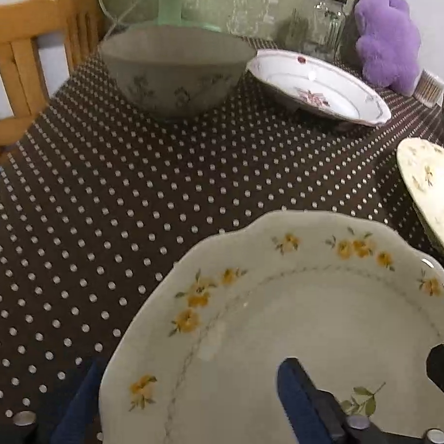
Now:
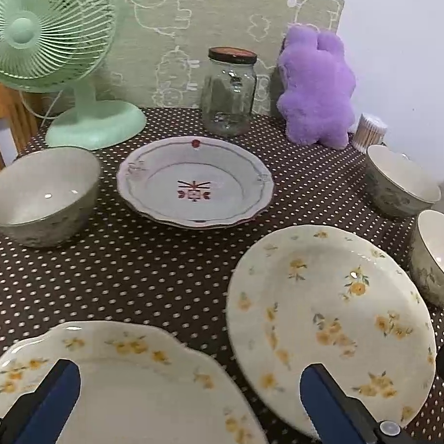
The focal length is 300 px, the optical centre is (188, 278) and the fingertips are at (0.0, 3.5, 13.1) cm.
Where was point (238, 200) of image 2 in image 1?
[354, 113]
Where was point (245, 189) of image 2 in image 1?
[358, 106]
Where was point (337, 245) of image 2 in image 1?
out of view
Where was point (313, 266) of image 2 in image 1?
[436, 176]
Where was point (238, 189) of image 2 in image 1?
[349, 105]
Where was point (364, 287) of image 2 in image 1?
out of view
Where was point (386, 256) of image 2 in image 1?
out of view
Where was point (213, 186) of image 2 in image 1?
[327, 98]
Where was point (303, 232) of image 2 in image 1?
[425, 144]
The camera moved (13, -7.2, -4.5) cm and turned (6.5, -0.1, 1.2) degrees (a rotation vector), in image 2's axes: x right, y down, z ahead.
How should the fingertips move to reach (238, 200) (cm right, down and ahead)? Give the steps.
In image 1: (354, 113)
Lens distortion: too large to triangulate
Depth ~ 32.8 cm
Right of the camera ~ 5.7 cm
Down from the camera ~ -8.9 cm
Offset = (right, down, depth) - fingertips = (5.7, -8.9, 32.8) - (0.0, 3.5, 13.1) = (5.7, -12.4, 19.7) cm
Would closing now pinch that exact spot? no
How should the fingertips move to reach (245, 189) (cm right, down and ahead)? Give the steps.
In image 1: (358, 106)
Lens distortion: too large to triangulate
Depth ~ 33.3 cm
Right of the camera ~ 6.7 cm
Down from the camera ~ -10.4 cm
Offset = (right, down, depth) - fingertips = (6.7, -10.4, 33.3) - (0.0, 3.5, 13.1) = (6.7, -13.9, 20.2) cm
Would closing now pinch that exact spot? no
